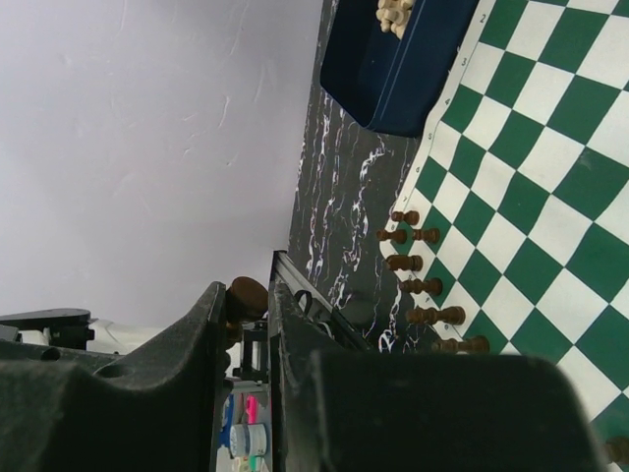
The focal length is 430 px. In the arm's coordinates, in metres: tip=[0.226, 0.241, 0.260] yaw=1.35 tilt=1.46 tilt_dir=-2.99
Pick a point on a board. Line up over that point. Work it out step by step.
Board: pixel (546, 184)
Going straight down, the gripper lands at: (248, 290)
Error right in the image ≈ -0.066 m, ignoring height (the point only appears right of the landing spot because of the viewpoint)
Error up in the image ≈ 0.100 m
Image right, in the arm's axes = (cos(yaw), sin(yaw)) = (cos(1.35), sin(1.35)) = (0.219, 0.976)
Image up, in the arm's axes = (-sin(yaw), cos(yaw)) = (-0.976, 0.219)
Move = error right · image right + error up · image up = -0.066 · (0.219, 0.976) + 0.100 · (-0.976, 0.219) = (-0.112, -0.043) m
New position = tip + move = (0.226, 0.241) + (-0.112, -0.043) = (0.114, 0.198) m
Length of the move = √((-0.112)² + (-0.043)²) = 0.120 m
Already lined up (within 0.02 m)? 0.120 ≥ 0.02, so no
